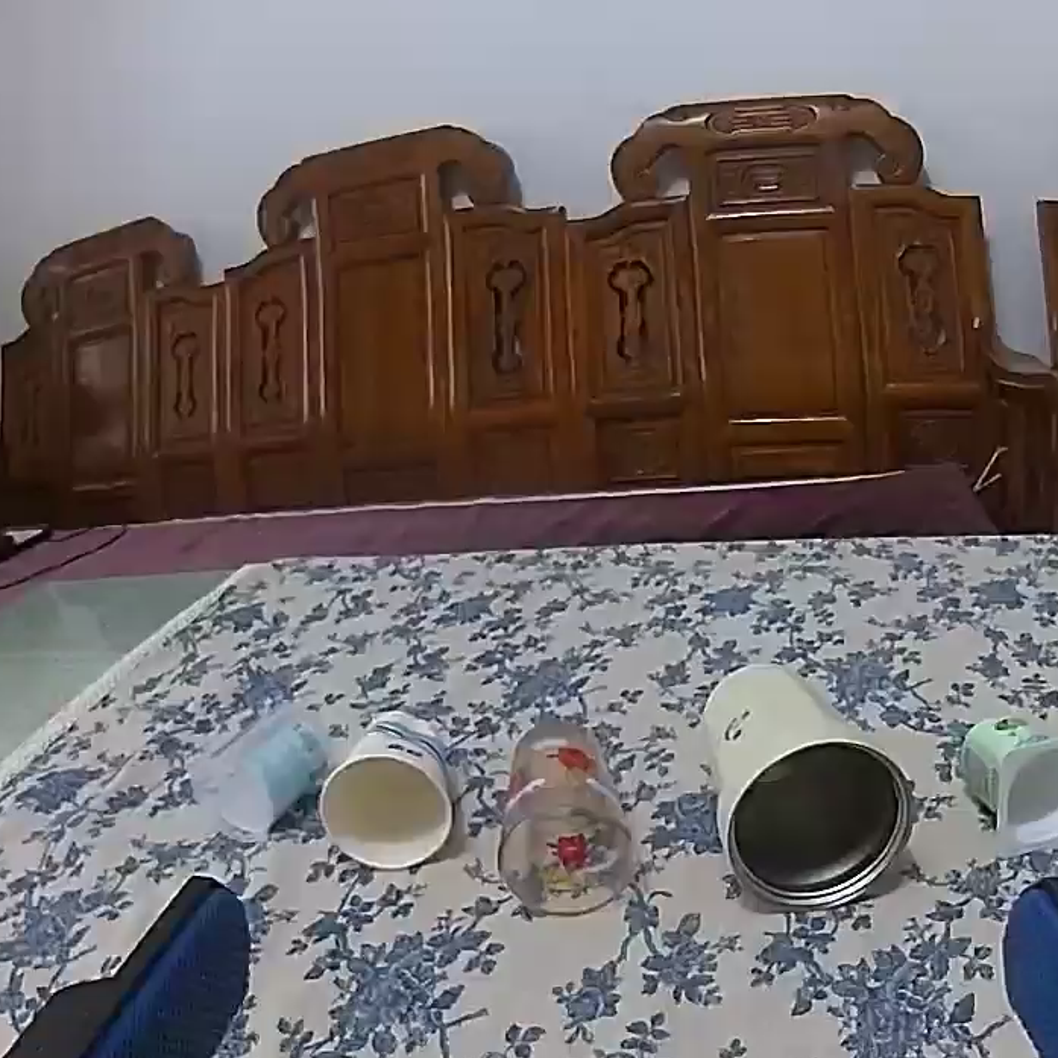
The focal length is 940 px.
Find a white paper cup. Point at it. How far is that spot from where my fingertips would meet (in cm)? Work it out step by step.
Where the fingertips would meet: at (634, 888), depth: about 12.9 cm
White paper cup: at (390, 788), depth: about 48.9 cm
Ahead = object depth - fingertip depth = 48.9 - 12.9 = 36.0 cm
Right of the fingertips: about -12.8 cm
Down from the fingertips: about 4.8 cm
Total distance = sqrt(ahead^2 + right^2 + down^2) = sqrt(36.0^2 + (-12.8)^2 + 4.8^2) = 38.5 cm
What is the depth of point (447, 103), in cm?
149.9
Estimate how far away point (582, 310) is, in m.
1.534
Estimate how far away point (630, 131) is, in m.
1.468
